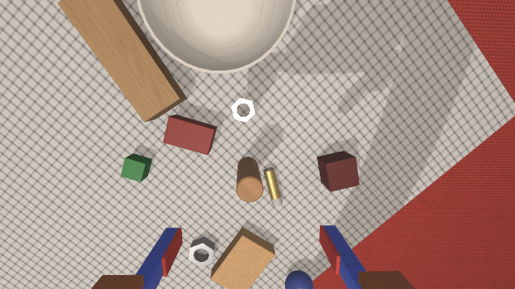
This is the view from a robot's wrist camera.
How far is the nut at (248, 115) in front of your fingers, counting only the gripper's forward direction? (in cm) 14.1 centimeters
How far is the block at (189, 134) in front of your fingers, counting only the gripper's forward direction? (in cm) 12.1 centimeters
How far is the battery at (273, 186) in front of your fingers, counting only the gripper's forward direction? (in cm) 14.2 centimeters
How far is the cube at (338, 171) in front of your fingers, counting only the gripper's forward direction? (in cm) 12.3 centimeters
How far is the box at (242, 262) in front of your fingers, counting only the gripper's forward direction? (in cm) 13.2 centimeters
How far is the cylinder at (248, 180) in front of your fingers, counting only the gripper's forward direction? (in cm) 7.0 centimeters
